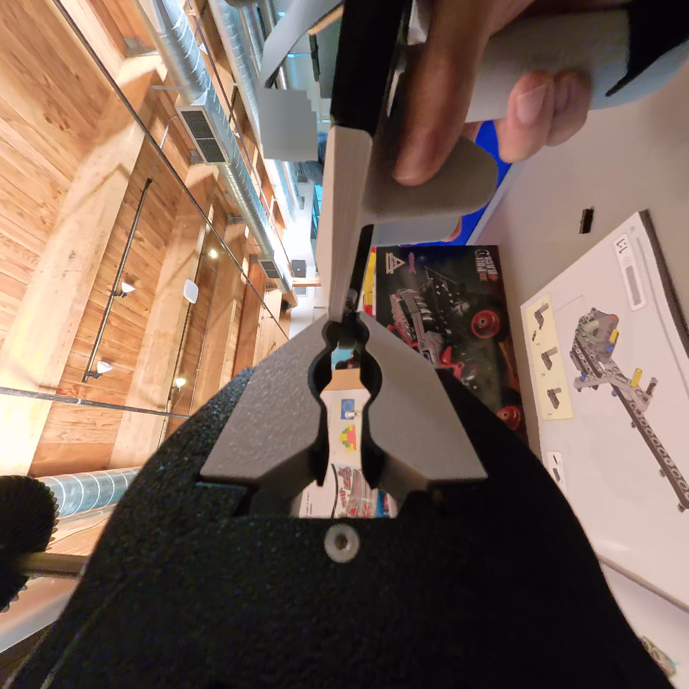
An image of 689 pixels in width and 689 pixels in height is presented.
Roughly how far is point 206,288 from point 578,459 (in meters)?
5.320

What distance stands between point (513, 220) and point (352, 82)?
0.911ft

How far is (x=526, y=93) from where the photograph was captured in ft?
0.345

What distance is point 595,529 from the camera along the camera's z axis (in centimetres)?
18.7

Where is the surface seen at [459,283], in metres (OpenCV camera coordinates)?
(0.127, -0.068, 0.321)

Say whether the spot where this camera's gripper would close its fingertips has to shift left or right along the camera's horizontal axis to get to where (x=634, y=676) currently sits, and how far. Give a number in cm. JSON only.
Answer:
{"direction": "right", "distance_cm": 4.0}

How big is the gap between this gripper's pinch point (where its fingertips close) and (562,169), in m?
0.223

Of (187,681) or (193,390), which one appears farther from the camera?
(193,390)

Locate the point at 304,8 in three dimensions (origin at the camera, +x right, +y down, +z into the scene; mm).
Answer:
(-116, -983, 846)

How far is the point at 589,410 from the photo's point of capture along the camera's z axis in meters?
0.194

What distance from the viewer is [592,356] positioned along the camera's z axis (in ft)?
0.633

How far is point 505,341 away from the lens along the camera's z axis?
29.8 centimetres

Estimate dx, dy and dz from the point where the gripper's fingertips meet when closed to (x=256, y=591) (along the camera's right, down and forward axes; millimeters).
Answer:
(-14, 52, -108)

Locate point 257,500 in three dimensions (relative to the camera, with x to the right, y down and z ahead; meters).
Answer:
(-0.018, 0.033, 0.060)

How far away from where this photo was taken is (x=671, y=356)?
0.471 feet

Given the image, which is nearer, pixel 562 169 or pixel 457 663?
pixel 457 663

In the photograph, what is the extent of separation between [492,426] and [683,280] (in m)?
0.152

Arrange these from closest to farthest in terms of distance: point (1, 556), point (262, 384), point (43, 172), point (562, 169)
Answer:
1. point (262, 384)
2. point (562, 169)
3. point (1, 556)
4. point (43, 172)

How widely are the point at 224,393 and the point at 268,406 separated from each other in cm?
1.5

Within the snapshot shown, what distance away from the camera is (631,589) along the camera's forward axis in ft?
0.498

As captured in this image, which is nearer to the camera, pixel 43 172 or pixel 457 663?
pixel 457 663

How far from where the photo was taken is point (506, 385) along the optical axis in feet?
0.931

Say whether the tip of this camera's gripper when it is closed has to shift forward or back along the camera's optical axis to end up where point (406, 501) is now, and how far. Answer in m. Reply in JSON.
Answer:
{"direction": "back", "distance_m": 0.093}

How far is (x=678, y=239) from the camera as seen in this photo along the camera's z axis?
143mm

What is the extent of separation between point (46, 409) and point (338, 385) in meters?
2.644

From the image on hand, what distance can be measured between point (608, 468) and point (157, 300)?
428.4 centimetres

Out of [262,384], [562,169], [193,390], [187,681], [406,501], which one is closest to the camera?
[187,681]
